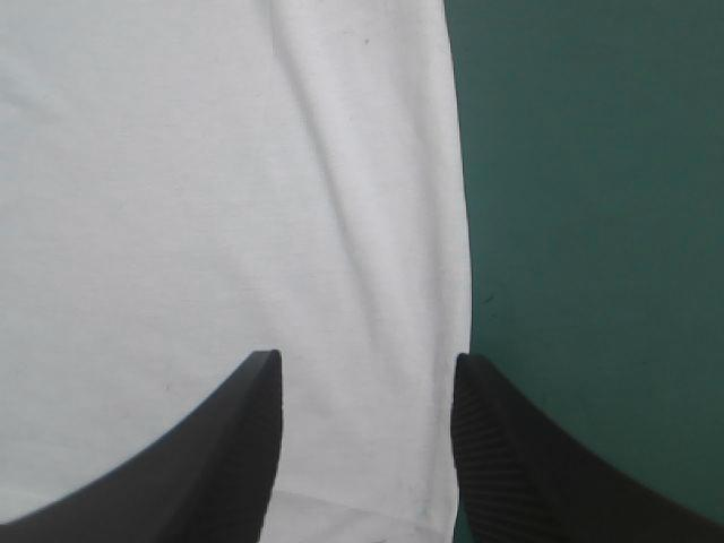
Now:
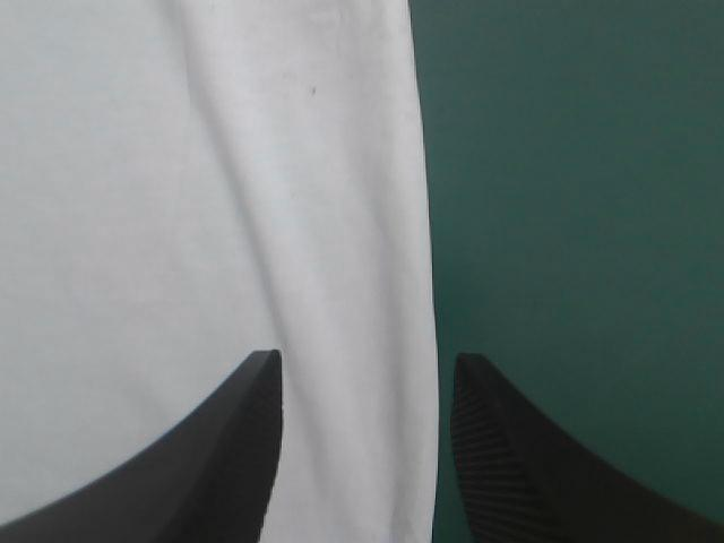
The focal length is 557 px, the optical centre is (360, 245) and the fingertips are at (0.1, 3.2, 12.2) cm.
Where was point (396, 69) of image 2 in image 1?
[429, 15]
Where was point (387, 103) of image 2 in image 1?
[423, 43]
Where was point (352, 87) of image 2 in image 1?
[396, 35]
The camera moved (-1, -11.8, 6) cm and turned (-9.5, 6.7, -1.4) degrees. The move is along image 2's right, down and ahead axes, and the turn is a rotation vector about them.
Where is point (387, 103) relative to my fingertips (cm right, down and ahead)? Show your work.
In image 1: (423, 43)
Lens distortion: small
Without the rotation = (423, 43) rotated by (9.5, -6.7, 1.4) degrees = (366, -66)
Shift in y = -66 − 103 = -169 px
Pixels from centre = -66 − 245 = -311 px
Depth = (focal length × move down − pixels from centre × move ahead) ÷ shift = (557 × (-11.8) − (-311) × 6) ÷ (-169) = (-6572.6 − (-1866)) ÷ (-169) = -4706.6 ÷ (-169) = 27.8 cm
Right of the camera = (x − centre x) × depth ÷ focal length = (387 − 360) × 27.8 ÷ 557 = 1.3 cm
Down from the camera = (y − centre y) × depth ÷ focal length = (103 − 245) × 27.8 ÷ 557 = -7.1 cm
From the fingertips = (right, down, depth) − fingertips = (1.3, -7.1, 27.8) − (0.1, 3.2, 12.2) = (1.2, -10.3, 15.6) cm
Between the fingers? no
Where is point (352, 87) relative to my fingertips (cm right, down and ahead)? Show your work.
In image 1: (396, 35)
Lens distortion: small
Without the rotation = (396, 35) rotated by (9.5, -6.7, 1.4) degrees = (338, -78)
Shift in y = -78 − 87 = -165 px
Pixels from centre = -78 − 245 = -323 px
Depth = (focal length × move down − pixels from centre × move ahead) ÷ shift = (557 × (-11.8) − (-323) × 6) ÷ (-165) = (-6572.6 − (-1938)) ÷ (-165) = -4634.6 ÷ (-165) = 28.1 cm
Right of the camera = (x − centre x) × depth ÷ focal length = (352 − 360) × 28.1 ÷ 557 = -0.4 cm
Down from the camera = (y − centre y) × depth ÷ focal length = (87 − 245) × 28.1 ÷ 557 = -8.0 cm
From the fingertips = (right, down, depth) − fingertips = (-0.4, -8.0, 28.1) − (0.1, 3.2, 12.2) = (-0.5, -11.2, 15.9) cm
Between the fingers? no
